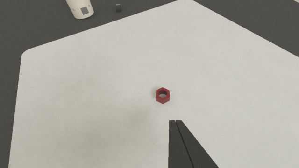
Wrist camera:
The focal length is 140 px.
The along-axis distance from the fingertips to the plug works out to 30.4 centimetres.
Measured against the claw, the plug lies left.
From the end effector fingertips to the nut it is 7.7 centimetres.
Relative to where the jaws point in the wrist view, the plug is 15.4 centimetres up.
